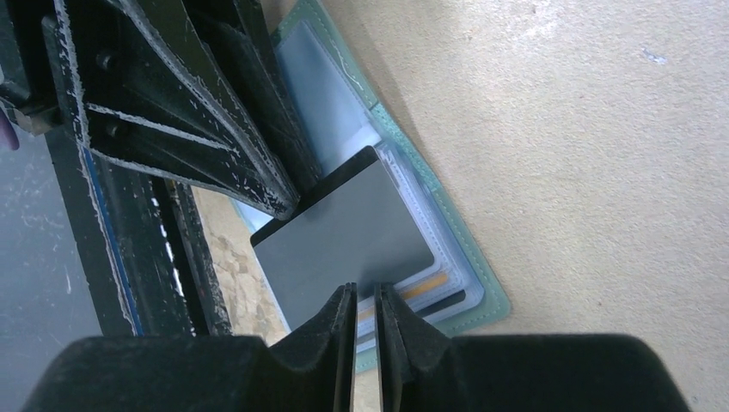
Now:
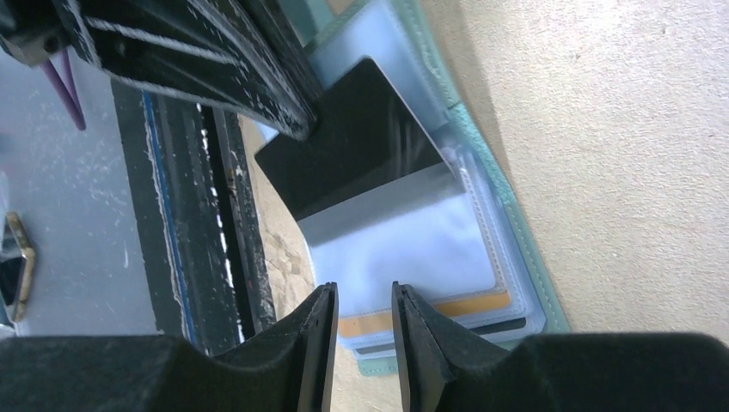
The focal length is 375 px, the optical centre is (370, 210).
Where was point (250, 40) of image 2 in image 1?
moved
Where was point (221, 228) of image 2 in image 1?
[165, 238]
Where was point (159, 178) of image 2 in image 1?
[96, 195]
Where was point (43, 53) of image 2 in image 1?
moved
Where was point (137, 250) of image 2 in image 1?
[79, 273]
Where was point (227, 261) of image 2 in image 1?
[175, 270]
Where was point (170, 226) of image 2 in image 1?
[113, 243]
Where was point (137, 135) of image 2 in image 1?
[68, 152]
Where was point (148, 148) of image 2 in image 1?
[81, 166]
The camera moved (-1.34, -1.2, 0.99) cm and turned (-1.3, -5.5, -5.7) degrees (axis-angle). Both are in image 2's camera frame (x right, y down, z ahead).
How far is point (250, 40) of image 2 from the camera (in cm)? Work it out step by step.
In image 1: it moved, so can't triangulate
Depth by eye ≈ 12.2 cm
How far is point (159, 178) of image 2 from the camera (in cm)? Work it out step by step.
In image 1: (96, 195)
Lens distortion: small
With the camera's turn undone = (96, 195) rotated by (1.3, 5.5, 5.7) degrees = (150, 164)
Parallax in y = 164 − 178 = -14 px
Pixels from centre = 164 − 210 = -46 px
Depth = (focal length × move down − pixels from centre × move ahead) ÷ parallax = (375 × (-1.2) − (-46) × 0.99) ÷ (-14) = (-450 − (-45.54)) ÷ (-14) = -404.46 ÷ (-14) = 28.9 cm
